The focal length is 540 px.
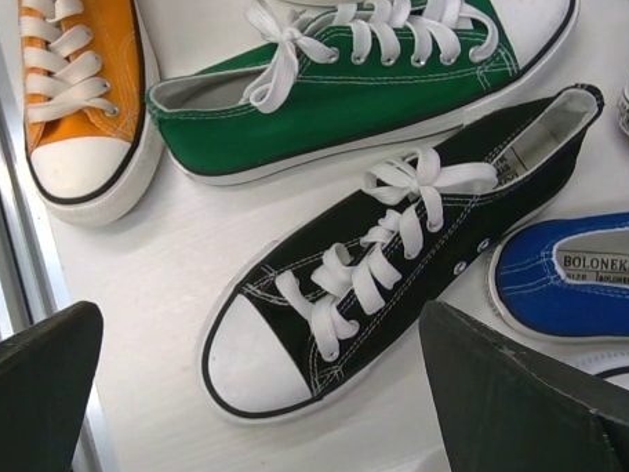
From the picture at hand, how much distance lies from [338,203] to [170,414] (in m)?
0.16

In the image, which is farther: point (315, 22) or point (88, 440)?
point (88, 440)

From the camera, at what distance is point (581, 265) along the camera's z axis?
31.0cm

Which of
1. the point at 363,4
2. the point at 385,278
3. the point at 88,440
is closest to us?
the point at 385,278

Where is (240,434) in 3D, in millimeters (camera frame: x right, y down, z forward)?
(-44, 117, 315)

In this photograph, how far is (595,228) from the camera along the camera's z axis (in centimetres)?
26.2

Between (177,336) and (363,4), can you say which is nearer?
(363,4)

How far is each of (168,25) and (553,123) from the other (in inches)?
10.07

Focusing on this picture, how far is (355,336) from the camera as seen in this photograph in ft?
0.90

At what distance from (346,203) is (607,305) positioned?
0.456ft

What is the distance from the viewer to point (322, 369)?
28.0cm

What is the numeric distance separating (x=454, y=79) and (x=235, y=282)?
17.2 cm

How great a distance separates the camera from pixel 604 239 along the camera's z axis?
1.015ft

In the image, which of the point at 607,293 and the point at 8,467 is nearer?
the point at 8,467

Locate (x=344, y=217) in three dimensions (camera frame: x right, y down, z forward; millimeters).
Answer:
(16, -10, 305)

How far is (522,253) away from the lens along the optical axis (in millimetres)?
281

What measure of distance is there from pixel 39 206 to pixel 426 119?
0.841 ft

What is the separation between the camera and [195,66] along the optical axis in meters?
0.36

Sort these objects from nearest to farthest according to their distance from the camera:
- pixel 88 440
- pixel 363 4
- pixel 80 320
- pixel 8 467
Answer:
pixel 8 467 < pixel 80 320 < pixel 363 4 < pixel 88 440

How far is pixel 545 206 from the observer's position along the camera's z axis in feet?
1.03

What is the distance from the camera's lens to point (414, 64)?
12.13 inches

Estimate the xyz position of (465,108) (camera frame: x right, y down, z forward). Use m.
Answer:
(0.088, -0.075, 0.327)

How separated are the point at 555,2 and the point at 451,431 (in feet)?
0.93
